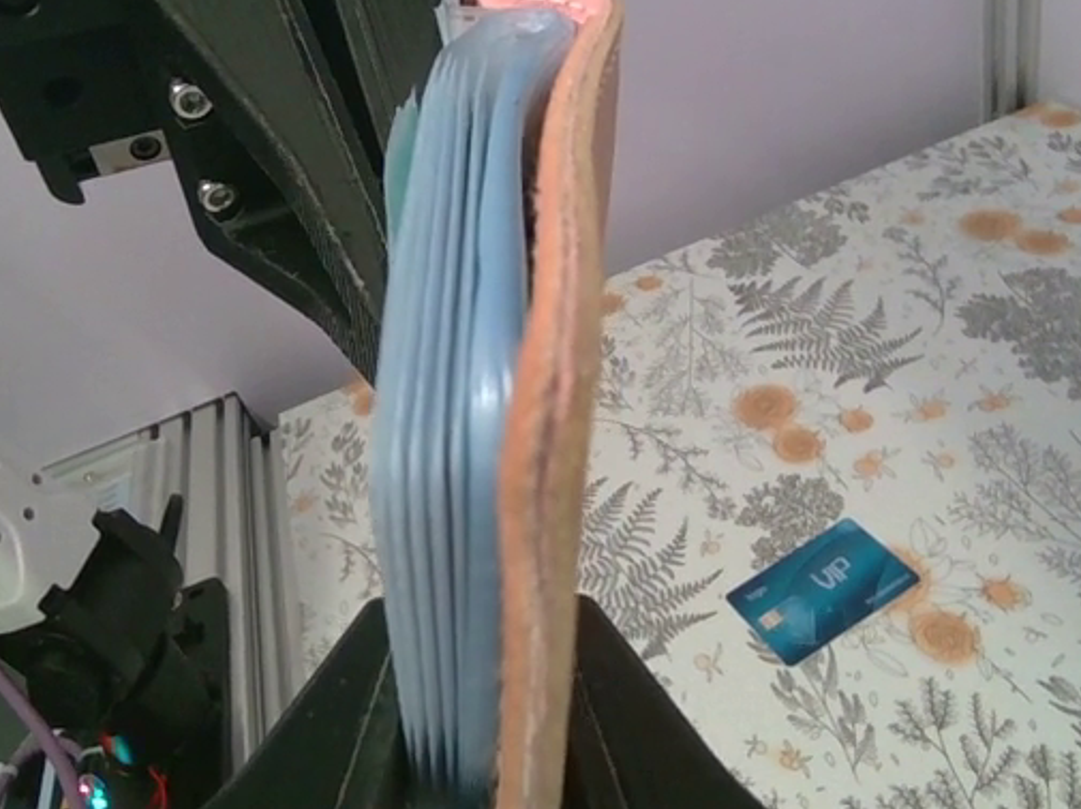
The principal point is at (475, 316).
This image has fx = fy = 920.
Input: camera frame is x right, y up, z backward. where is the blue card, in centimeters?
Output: 19.4, -13.8, -48.5
